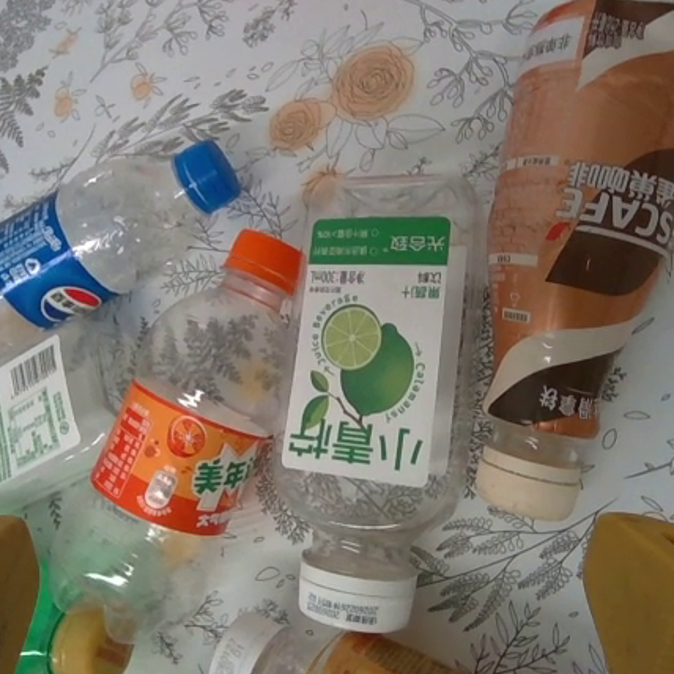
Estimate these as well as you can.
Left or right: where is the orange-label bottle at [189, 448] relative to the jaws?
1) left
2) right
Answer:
1
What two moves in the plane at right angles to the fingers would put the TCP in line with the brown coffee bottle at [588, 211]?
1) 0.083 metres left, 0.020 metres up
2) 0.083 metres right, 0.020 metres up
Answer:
2
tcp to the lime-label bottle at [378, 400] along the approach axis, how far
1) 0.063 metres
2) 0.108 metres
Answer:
2
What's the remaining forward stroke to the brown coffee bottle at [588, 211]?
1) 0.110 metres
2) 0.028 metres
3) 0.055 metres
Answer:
1
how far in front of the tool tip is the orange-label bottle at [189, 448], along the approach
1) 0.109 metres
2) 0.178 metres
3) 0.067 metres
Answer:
1
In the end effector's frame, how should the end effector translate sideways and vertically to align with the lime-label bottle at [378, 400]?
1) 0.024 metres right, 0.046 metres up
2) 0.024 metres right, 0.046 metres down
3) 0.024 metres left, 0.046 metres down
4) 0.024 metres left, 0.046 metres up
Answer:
2
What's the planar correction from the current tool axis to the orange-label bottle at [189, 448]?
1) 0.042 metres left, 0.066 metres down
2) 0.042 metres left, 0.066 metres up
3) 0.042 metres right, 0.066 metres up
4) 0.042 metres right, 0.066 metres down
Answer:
1
